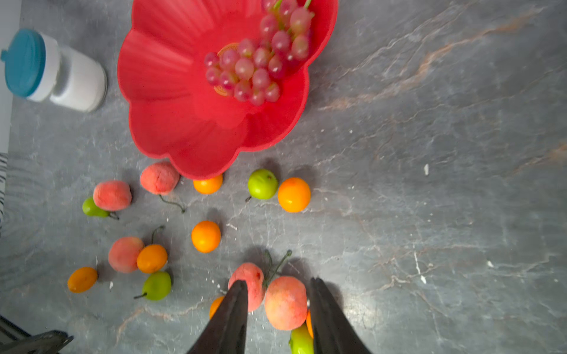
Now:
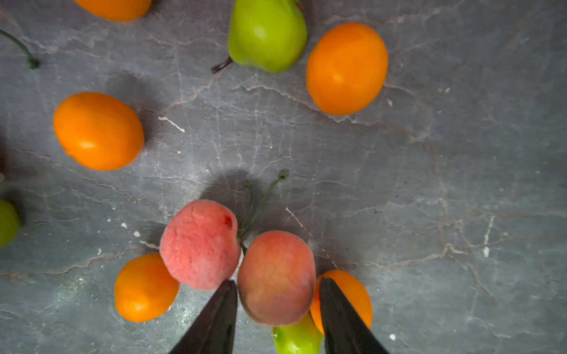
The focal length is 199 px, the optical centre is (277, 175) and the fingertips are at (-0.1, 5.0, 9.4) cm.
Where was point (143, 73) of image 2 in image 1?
[220, 207]
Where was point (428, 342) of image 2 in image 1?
out of view
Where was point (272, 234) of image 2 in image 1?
[279, 278]
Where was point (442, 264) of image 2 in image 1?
[395, 292]
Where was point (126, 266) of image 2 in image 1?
[212, 304]
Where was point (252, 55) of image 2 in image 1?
[257, 196]
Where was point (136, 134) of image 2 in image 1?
[218, 234]
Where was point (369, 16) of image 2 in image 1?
[305, 165]
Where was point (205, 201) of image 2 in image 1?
[248, 263]
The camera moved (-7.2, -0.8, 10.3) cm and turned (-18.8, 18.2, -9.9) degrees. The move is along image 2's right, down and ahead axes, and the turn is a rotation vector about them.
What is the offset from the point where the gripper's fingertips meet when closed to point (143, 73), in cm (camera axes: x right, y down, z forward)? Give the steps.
Match in image 1: (220, 207)
Lens distortion: small, but non-square pixels can throw off triangulation
Depth by eye ≈ 10.2 cm
Right of the camera ≈ -6.9 cm
Down from the camera ≈ -4.9 cm
Offset = (right, down, depth) - fingertips = (-6.9, -4.9, 10.2) - (-0.1, 5.0, 9.4) = (-6.8, -9.9, 0.8) cm
Is that point where the fingertips would close? no
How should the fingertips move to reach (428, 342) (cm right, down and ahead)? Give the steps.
Match in image 1: out of view, so can't triangulate
Depth by eye ≈ 13.4 cm
Right of the camera ≈ 10.3 cm
Down from the camera ≈ 10.6 cm
Offset = (right, down, depth) - fingertips = (10.3, 10.6, 13.4) - (-0.1, 5.0, 9.4) = (10.4, 5.6, 4.0) cm
Is that point where the fingertips would close? no
